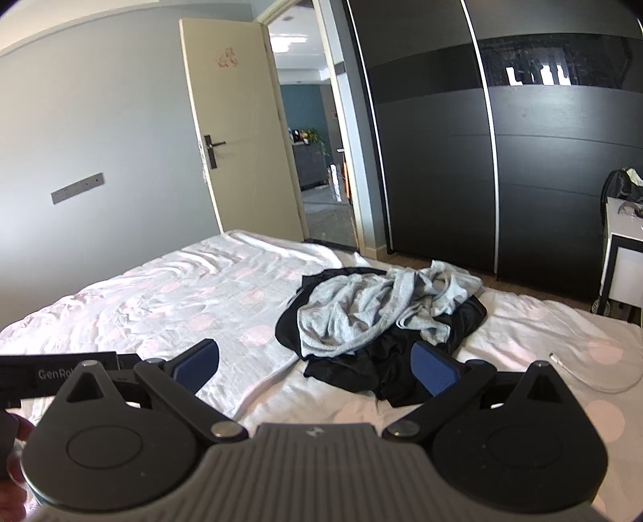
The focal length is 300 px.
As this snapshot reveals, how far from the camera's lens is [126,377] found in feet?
0.252

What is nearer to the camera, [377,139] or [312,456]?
[312,456]

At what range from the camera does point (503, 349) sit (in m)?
0.409

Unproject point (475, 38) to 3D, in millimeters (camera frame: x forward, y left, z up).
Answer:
(946, -747, 1091)

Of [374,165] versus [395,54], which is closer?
[395,54]

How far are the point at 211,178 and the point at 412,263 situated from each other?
1.464 metres

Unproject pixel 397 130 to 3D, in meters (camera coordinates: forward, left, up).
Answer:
(1.577, -0.474, 0.818)

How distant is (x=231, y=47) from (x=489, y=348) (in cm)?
252.9

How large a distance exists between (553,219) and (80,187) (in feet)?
9.132

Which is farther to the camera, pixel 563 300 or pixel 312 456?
pixel 563 300

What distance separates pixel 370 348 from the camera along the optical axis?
18.37 inches

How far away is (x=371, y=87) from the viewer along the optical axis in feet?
5.153

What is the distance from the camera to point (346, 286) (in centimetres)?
61.8

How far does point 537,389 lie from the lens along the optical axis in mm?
68

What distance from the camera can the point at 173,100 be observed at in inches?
70.01

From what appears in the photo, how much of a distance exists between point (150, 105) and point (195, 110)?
1.219ft

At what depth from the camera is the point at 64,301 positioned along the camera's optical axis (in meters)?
1.051
